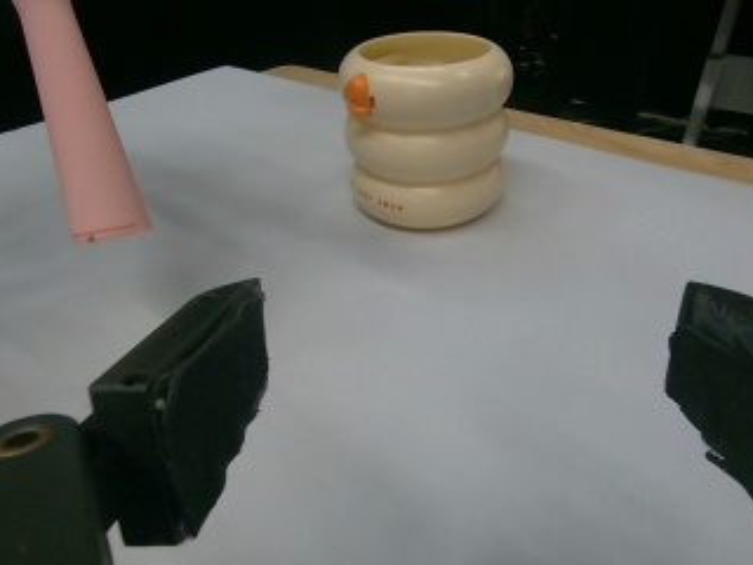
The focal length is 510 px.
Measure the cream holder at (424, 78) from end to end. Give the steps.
Physical size ~ 12.8 cm
Edge pixels: (425, 31), (425, 227)
Size in pixels = 227 - 31 = 196 px
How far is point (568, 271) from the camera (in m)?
0.284
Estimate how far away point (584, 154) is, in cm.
40.4
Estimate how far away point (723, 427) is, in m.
0.080
